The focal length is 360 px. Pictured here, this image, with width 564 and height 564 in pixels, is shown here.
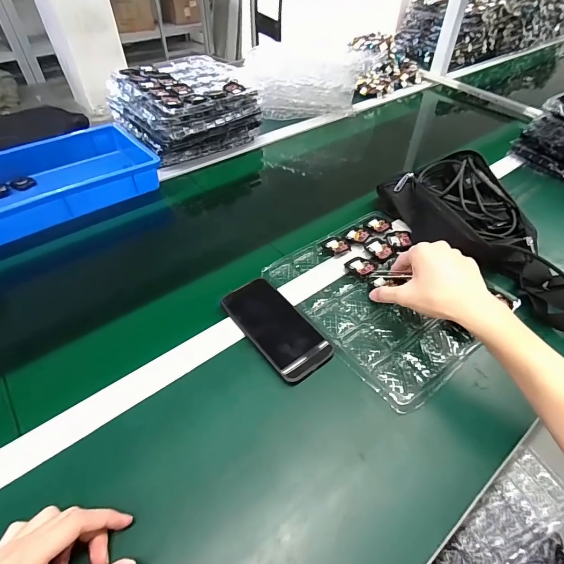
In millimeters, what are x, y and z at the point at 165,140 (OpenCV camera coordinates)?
(-240, -292, 734)

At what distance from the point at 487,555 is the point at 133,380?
85.8 cm

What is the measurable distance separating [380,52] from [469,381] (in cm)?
108.9

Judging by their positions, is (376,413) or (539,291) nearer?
(376,413)

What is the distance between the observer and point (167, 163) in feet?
2.532

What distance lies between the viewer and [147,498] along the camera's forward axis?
0.340m

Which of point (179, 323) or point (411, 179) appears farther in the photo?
point (411, 179)

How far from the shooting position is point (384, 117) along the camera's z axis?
128.5cm

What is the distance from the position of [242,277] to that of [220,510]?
0.347m

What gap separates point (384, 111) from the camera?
50.93 inches

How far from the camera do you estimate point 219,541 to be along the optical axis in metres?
0.322

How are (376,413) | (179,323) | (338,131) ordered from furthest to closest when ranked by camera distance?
(338,131) → (179,323) → (376,413)

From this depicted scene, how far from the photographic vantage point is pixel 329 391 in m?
0.417

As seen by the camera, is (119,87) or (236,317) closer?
(236,317)

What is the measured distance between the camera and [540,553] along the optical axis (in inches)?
31.02

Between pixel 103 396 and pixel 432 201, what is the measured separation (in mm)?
535

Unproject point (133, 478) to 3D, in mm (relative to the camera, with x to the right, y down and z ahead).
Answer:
(-147, 194, 352)

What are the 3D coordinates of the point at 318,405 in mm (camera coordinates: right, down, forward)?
(41, 139, 404)

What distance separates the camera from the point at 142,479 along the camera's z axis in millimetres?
352

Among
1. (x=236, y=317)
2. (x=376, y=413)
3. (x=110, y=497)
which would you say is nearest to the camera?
(x=110, y=497)

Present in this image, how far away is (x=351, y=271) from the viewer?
0.550 meters

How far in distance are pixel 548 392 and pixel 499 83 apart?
1.707 metres

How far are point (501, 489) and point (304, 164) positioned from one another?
97.6 centimetres
